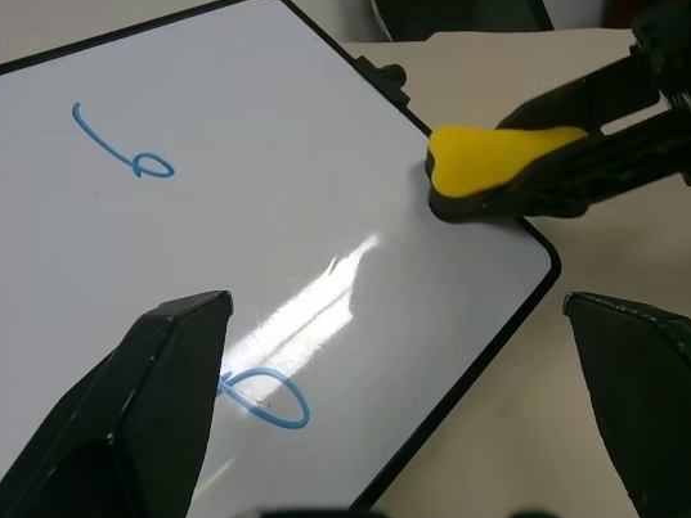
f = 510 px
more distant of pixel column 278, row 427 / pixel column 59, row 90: pixel column 59, row 90
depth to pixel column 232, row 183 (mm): 201
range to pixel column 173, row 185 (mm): 195
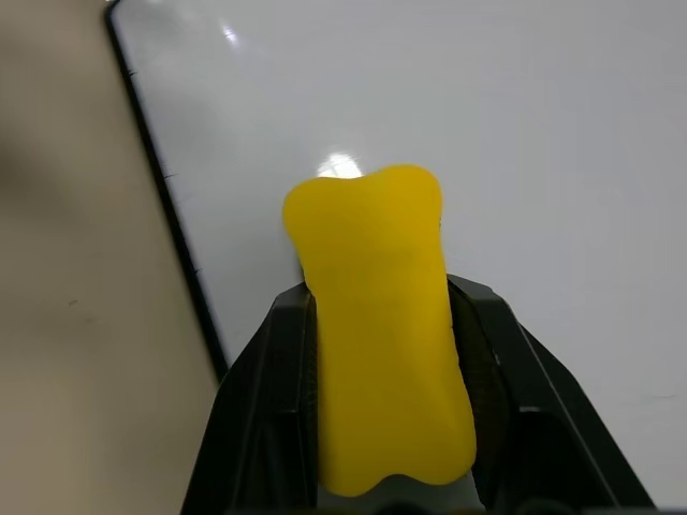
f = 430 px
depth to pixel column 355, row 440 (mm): 75
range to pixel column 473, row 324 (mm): 74
